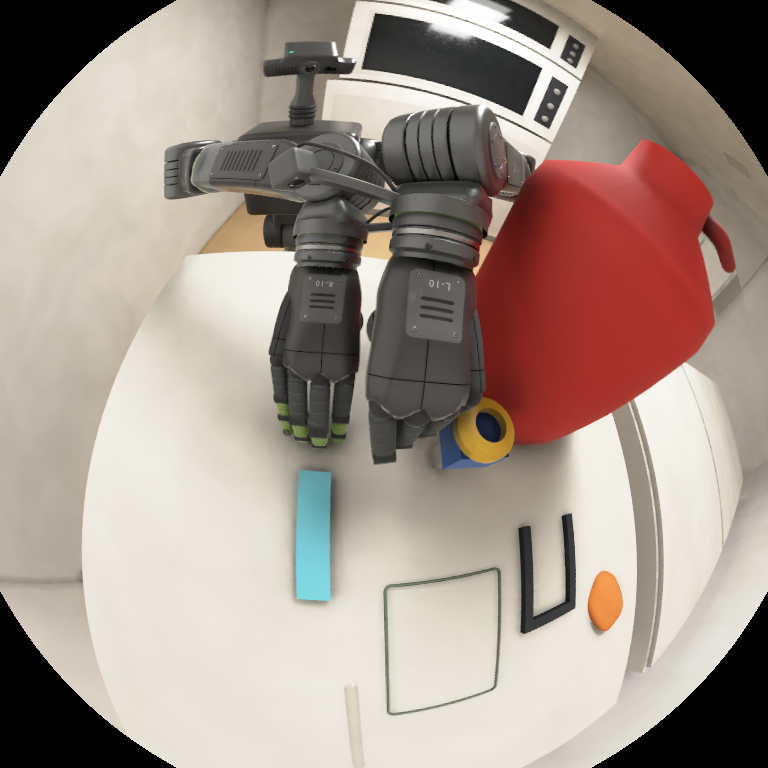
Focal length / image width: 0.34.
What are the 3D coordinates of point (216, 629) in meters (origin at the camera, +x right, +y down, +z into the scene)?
(-0.164, 0.240, 0.137)

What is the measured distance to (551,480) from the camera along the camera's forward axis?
0.282 m

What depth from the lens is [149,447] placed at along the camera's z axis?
0.209 metres

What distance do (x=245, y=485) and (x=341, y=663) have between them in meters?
0.208

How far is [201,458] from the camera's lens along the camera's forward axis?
222mm

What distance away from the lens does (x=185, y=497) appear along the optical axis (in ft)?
0.650

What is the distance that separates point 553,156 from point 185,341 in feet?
14.120

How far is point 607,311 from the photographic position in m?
0.124

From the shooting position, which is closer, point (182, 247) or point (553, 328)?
point (553, 328)

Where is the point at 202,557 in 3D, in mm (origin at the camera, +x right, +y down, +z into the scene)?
(-177, 169, 174)

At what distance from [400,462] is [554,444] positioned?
0.228m

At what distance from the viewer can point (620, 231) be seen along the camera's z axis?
93 millimetres

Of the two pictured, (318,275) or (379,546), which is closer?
(318,275)

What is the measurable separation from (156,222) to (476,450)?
2.167 meters

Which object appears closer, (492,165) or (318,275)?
(492,165)

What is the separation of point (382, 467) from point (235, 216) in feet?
10.129

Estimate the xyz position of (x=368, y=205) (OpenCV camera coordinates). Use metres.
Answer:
(-0.014, -0.163, 0.202)

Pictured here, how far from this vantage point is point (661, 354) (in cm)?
11.2

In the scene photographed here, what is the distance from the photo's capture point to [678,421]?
0.436 meters

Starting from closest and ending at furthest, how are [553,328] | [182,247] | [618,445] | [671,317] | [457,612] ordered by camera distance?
[671,317]
[553,328]
[457,612]
[618,445]
[182,247]

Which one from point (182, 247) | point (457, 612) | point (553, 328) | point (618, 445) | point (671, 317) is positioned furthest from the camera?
point (182, 247)

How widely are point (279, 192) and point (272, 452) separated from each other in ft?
0.831

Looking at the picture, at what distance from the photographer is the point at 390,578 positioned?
0.204m
